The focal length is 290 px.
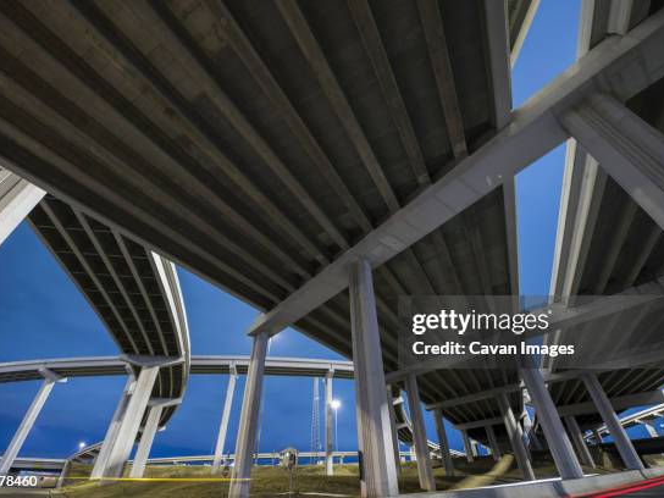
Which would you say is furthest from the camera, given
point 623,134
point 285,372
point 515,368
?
point 285,372

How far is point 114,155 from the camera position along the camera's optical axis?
8043 mm

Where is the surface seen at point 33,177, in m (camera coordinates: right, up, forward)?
(-8.20, 1.96, 8.01)

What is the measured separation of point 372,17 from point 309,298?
33.9 feet

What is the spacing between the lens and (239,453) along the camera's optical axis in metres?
11.9

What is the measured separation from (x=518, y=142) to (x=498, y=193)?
8.82ft

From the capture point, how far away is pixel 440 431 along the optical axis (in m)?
30.1

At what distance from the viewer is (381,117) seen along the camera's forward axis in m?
8.01

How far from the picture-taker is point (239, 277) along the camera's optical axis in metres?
12.7

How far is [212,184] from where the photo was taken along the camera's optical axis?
9233mm

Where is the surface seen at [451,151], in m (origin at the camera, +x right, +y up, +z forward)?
(3.59, 2.93, 8.87)

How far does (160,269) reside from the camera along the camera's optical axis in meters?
17.6

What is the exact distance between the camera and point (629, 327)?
1873cm

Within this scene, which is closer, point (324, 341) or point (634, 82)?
point (634, 82)

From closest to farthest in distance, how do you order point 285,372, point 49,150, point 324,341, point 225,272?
point 49,150, point 225,272, point 324,341, point 285,372

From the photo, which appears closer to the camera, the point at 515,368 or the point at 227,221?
the point at 227,221

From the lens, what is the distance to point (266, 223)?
430 inches

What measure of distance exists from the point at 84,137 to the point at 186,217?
3406 millimetres

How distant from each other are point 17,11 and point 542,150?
12230mm

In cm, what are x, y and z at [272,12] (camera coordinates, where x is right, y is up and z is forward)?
(-122, 487, 603)

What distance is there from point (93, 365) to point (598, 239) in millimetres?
44864

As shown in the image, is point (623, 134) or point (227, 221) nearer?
point (623, 134)

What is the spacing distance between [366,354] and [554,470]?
1305 inches
